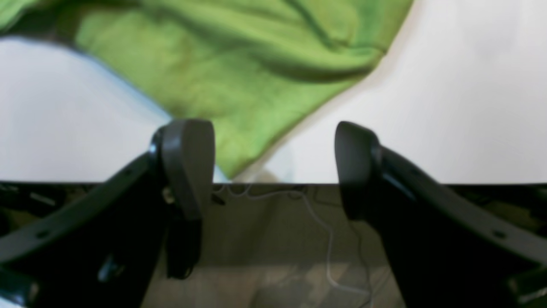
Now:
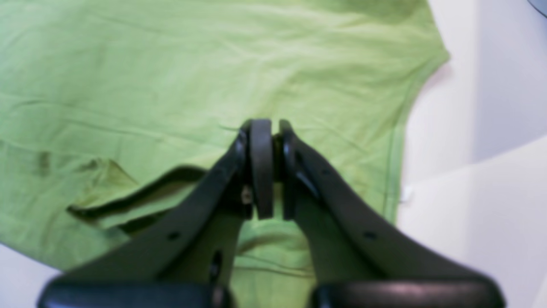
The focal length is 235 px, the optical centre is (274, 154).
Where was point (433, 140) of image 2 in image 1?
out of view
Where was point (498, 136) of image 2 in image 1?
out of view
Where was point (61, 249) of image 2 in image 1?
out of view
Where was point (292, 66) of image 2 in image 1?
out of view
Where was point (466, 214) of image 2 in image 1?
out of view
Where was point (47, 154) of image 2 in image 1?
out of view
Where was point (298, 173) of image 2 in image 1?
on the gripper
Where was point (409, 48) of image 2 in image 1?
out of view
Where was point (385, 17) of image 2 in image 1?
out of view
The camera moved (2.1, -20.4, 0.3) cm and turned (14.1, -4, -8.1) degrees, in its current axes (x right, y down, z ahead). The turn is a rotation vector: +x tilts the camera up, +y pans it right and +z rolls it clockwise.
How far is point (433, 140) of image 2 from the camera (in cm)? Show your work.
Same point in image 1: out of view, so can't triangulate
Estimated depth ≈ 18.5 cm
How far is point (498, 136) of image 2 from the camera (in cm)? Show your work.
Same point in image 1: out of view, so can't triangulate
Estimated depth ≈ 18.8 cm
